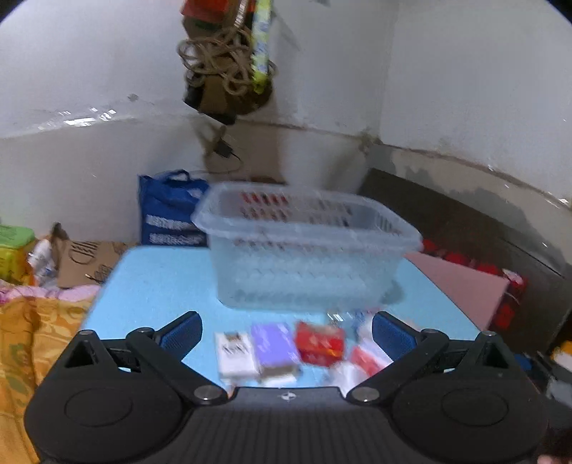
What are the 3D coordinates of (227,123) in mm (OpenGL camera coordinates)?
(-204, 456, -815)

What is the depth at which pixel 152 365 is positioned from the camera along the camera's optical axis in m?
0.067

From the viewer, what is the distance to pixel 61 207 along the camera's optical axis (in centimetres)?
68.8

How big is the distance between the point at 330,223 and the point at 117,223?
0.808 m

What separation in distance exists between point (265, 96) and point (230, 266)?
659mm

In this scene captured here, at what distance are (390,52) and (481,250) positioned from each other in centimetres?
114.2

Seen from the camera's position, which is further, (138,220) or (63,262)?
(138,220)

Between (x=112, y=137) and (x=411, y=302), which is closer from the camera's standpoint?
(x=411, y=302)

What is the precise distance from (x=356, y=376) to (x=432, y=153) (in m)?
1.181

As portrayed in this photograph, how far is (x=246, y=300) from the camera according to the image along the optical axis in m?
0.332

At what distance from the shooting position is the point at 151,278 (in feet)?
1.186

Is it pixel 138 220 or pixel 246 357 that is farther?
pixel 138 220

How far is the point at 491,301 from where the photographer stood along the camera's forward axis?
0.687 m

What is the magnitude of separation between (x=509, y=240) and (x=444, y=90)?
0.733m

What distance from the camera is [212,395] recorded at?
0.199 ft

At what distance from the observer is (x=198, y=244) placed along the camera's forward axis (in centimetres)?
91.1

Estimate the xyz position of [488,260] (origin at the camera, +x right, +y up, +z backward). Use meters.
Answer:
(0.757, -0.015, -0.796)

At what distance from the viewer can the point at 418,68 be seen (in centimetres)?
97.2

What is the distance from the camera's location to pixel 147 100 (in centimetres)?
70.1

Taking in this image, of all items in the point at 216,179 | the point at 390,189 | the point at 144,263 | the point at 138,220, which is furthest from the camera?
the point at 390,189

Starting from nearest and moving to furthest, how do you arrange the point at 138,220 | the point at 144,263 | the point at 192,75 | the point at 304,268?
the point at 304,268 → the point at 144,263 → the point at 192,75 → the point at 138,220

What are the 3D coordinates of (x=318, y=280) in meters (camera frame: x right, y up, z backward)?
(0.037, -0.028, -0.319)

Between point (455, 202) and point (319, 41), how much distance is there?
0.920 metres
